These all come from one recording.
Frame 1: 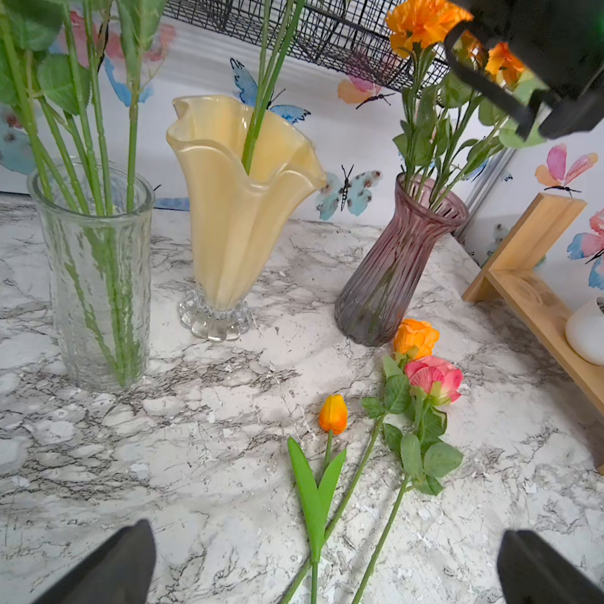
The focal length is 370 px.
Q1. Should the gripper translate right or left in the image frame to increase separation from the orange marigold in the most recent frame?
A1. left

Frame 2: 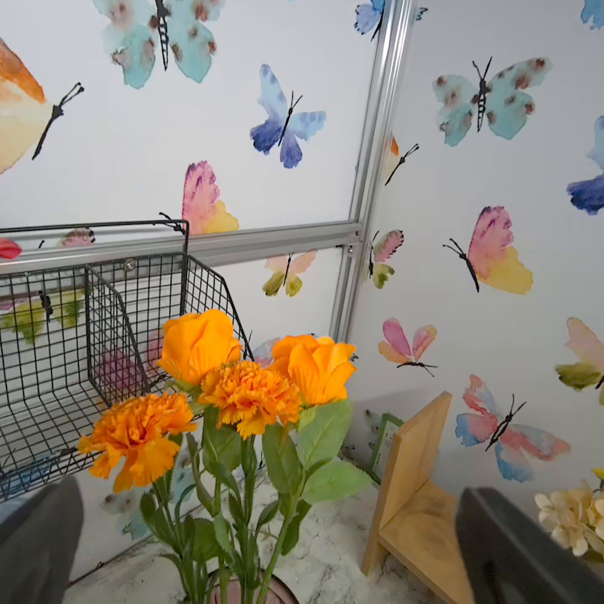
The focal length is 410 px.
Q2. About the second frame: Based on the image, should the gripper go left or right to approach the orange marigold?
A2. left

